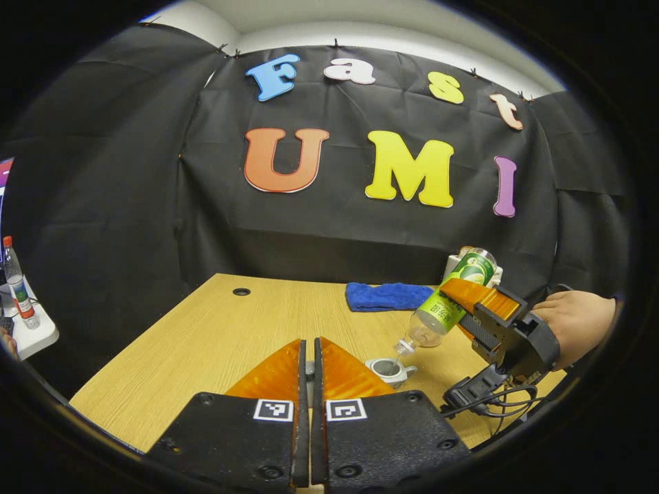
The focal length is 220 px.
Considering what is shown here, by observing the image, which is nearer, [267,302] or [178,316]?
[178,316]

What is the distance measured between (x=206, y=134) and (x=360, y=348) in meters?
0.924

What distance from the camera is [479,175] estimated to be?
676 millimetres

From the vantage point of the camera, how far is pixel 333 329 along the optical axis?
44.7 centimetres

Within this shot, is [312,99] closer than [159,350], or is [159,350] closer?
[159,350]

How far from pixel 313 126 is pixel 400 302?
0.723 metres

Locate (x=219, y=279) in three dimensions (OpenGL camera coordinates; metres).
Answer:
(-0.363, -0.122, -0.654)

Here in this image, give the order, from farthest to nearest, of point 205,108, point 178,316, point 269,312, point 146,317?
point 205,108 → point 146,317 → point 269,312 → point 178,316

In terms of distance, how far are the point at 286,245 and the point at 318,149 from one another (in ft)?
1.300

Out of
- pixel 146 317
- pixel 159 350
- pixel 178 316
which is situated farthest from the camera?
pixel 146 317

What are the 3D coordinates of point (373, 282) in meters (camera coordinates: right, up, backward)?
(0.153, -0.138, -0.744)

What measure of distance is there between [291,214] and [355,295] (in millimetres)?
356

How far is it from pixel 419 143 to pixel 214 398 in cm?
87.9

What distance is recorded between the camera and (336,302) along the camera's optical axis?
0.590 m

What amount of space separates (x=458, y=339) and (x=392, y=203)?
51.3 centimetres

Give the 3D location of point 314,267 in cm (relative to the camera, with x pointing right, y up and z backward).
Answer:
(-4.9, -8.0, -73.3)

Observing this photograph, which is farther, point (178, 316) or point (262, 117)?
point (262, 117)

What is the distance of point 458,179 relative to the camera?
68.3 centimetres

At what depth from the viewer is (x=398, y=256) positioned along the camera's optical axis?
2.378 feet

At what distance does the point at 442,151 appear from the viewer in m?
0.673

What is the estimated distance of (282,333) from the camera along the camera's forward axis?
15.96 inches

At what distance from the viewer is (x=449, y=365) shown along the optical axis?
31.6cm

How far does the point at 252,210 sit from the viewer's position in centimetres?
70.0
